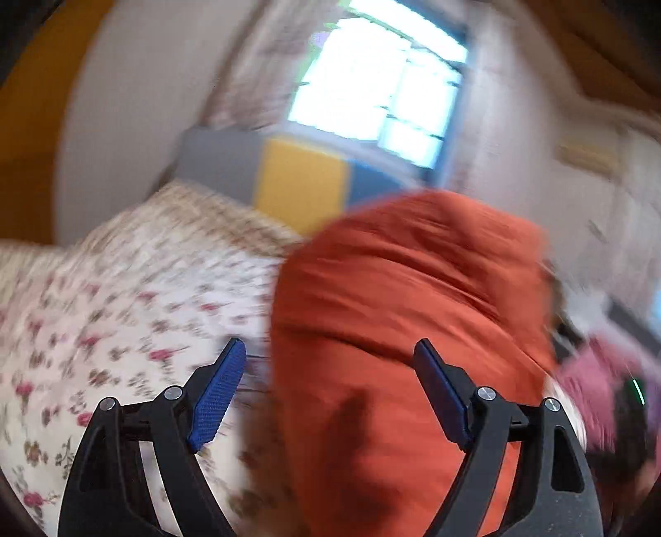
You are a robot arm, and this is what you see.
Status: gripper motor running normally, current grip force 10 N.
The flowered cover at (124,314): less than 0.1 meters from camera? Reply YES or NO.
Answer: NO
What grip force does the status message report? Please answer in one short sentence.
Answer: The reported grip force is 10 N.
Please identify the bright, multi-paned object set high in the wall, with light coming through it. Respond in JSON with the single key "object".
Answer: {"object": "window"}
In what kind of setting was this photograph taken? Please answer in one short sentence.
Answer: The photograph was taken indoors, in a bedroom.
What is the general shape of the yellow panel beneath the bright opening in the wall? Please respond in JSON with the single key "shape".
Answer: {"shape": "rectangular"}
